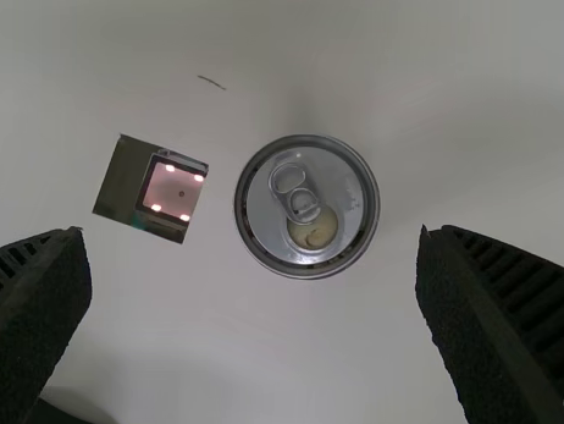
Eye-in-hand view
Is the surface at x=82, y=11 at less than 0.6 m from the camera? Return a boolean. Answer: True
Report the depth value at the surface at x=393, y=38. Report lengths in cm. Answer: Maybe 32.9 cm.
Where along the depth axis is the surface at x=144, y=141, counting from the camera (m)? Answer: 0.342 m, roughly.
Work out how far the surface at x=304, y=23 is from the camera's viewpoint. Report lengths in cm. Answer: Estimated at 33.5 cm.
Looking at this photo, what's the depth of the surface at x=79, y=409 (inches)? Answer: The camera is 13.2 in from the surface at x=79, y=409.
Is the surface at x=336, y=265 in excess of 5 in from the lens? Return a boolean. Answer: True
